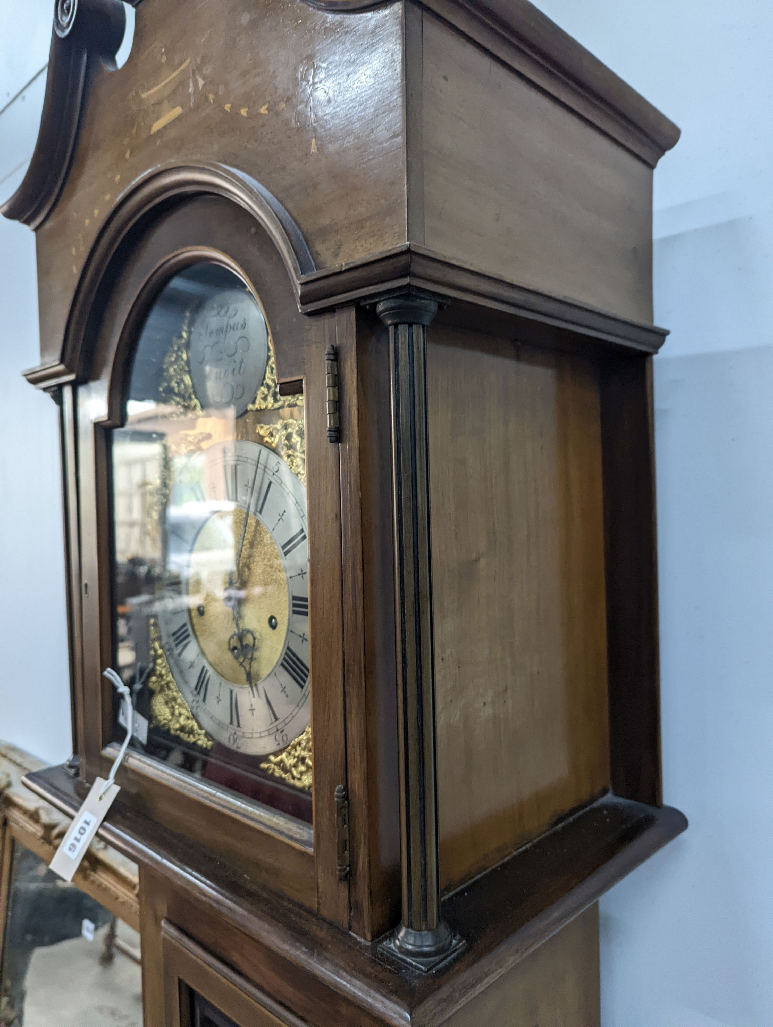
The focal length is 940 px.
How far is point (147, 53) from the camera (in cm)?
72.7
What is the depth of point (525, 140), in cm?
63.1
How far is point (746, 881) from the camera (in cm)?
77.7
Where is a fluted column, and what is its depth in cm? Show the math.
Location: (417, 635)
Edges: (406, 291), (422, 968)
Apparent size = sqrt((422 - 406)**2 + (968 - 291)**2) = 677 px
Actual size ~ 41.1 cm
Distance from the camera = focal length * actual size / apparent size = 940 * 41.1 / 677 = 57.1 cm
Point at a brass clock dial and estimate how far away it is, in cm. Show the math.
Location: (238, 598)
Edges: (232, 444), (248, 752)
Apparent size = sqrt((248 - 232)**2 + (752 - 444)**2) = 308 px
Actual size ~ 23.8 cm
Distance from the camera = focal length * actual size / apparent size = 940 * 23.8 / 308 = 72.6 cm
